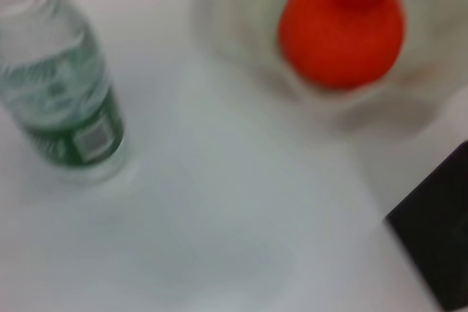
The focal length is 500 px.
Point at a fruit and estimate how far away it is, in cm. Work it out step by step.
Pixel: (342, 44)
Edge pixels: (279, 44), (401, 44)
Size in the image = 401 − 279 = 122 px
Actual size ≈ 8.2 cm
Distance from the camera = focal length × actual size ÷ size in the image = 500 × 8.2 ÷ 122 = 33.6 cm
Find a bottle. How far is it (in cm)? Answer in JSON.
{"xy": [40, 55], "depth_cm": 22.4}
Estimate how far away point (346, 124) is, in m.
0.358
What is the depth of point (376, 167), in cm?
34.5
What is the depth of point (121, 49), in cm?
38.1
